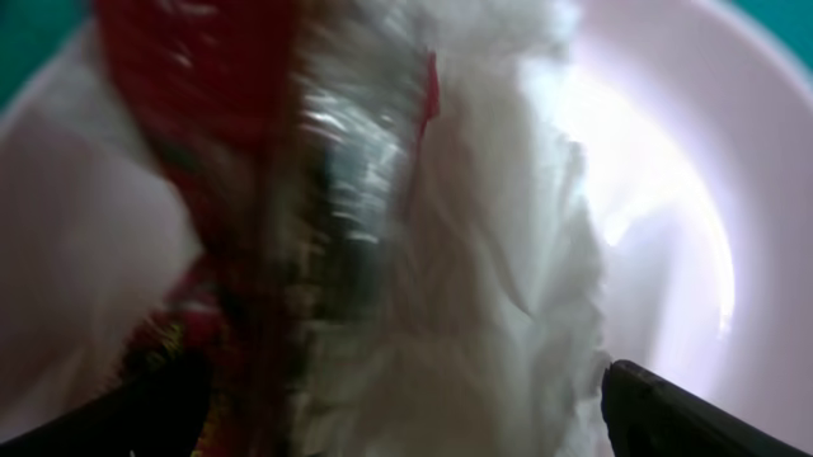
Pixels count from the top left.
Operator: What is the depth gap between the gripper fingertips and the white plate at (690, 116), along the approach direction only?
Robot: 2.6 centimeters.
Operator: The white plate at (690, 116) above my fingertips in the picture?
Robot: Yes.
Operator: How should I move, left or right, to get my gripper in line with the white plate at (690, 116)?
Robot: Right.
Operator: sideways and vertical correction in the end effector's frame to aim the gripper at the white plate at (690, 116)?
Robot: 6.6 centimeters right, then 5.4 centimeters up.
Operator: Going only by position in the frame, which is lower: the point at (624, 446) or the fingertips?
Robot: The point at (624, 446).
